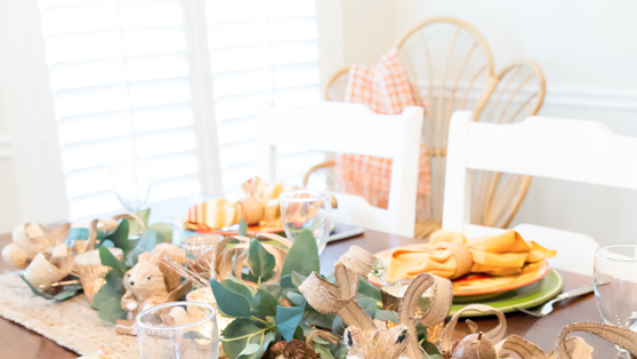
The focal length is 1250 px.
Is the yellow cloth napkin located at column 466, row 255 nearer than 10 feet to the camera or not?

yes

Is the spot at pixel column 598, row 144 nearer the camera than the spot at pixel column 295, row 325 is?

no

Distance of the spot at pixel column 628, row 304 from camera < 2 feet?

no

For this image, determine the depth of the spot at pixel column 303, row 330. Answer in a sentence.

I'd say 4.1 feet.

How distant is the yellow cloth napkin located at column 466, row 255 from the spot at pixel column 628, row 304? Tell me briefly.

About 0.9 feet apart.

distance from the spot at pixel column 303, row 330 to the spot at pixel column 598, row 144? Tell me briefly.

Estimated: 2.3 feet.

